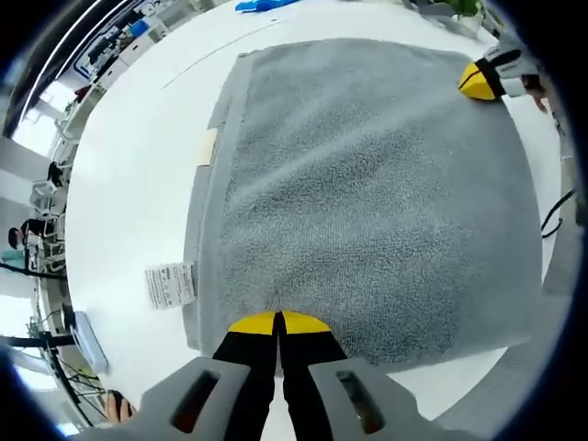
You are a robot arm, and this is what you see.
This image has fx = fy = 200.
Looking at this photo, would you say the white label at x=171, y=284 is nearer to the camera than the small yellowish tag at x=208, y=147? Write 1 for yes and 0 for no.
1
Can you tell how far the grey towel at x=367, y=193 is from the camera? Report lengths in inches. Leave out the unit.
4.6
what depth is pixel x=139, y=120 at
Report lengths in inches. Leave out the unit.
8.5
